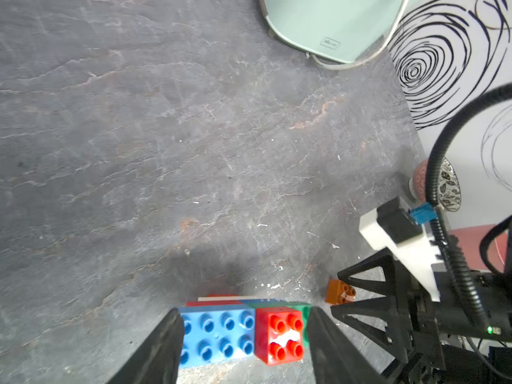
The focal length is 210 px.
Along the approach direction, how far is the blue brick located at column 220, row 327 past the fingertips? I'd say 37 millimetres.
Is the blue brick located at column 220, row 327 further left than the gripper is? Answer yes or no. Yes
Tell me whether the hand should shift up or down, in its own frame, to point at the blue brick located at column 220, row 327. Shift down.
